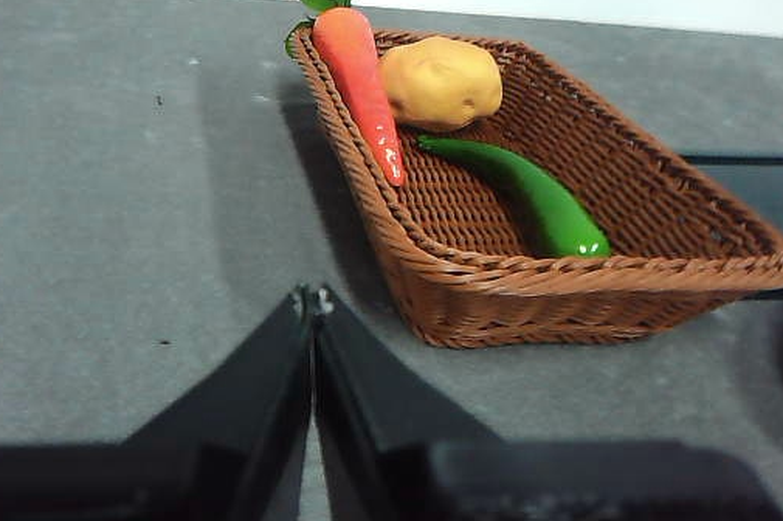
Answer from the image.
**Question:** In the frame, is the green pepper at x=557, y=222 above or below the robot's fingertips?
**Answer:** Above

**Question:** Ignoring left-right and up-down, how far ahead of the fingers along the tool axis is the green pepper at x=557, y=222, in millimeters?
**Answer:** 207 mm

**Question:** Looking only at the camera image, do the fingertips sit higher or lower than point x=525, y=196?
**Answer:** Lower

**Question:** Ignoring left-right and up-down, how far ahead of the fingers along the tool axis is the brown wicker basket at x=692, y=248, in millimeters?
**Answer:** 205 mm

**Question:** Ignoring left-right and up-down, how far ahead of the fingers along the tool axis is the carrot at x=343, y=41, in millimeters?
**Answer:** 343 mm

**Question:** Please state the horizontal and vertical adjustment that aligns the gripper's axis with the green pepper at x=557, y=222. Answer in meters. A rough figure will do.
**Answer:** Right by 0.12 m; down by 0.08 m

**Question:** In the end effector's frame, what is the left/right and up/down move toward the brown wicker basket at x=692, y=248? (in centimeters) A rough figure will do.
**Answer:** Right by 19 cm; down by 9 cm

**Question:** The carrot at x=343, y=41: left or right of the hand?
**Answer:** Right

